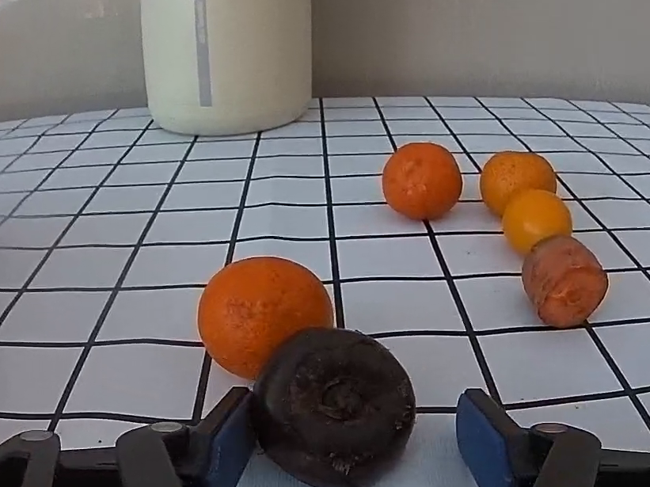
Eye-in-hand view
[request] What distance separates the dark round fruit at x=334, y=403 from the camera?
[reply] 5.6 inches
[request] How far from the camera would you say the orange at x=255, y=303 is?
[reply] 6.5 inches
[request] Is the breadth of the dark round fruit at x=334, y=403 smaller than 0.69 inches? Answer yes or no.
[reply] no
